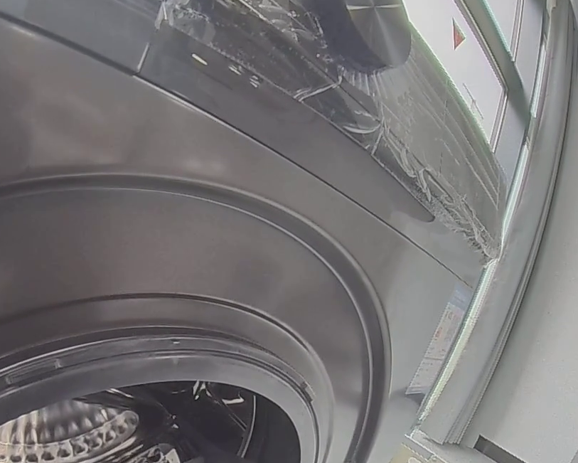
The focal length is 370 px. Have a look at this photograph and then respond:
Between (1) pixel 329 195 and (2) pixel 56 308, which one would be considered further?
(1) pixel 329 195

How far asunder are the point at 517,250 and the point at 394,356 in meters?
2.07

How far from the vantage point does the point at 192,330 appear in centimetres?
16.0

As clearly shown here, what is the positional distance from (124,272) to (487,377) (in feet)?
7.63

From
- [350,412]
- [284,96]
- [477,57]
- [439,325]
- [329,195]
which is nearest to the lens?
[284,96]

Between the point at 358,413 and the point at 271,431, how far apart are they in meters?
0.07

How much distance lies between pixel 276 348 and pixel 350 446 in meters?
0.17

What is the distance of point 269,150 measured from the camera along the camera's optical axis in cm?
15.3

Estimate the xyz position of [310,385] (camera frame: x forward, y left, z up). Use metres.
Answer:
(0.229, -0.016, -0.099)

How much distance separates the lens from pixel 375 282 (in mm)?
233

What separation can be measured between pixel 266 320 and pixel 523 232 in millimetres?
2236

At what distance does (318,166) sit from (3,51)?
13.3cm

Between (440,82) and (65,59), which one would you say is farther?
(440,82)

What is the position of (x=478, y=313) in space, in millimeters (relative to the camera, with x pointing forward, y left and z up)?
(1969, -1060, -425)

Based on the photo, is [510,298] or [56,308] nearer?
[56,308]

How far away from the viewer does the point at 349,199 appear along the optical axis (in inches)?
7.63

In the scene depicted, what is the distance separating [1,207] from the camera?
0.09 meters

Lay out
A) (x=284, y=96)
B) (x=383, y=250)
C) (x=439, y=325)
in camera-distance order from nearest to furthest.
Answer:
(x=284, y=96), (x=383, y=250), (x=439, y=325)

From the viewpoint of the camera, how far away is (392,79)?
0.19 metres

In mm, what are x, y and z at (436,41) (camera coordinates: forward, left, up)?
(1409, -611, 758)

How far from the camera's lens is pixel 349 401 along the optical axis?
0.27 meters

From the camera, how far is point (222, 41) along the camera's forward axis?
0.12 metres

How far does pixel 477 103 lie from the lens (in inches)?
70.55
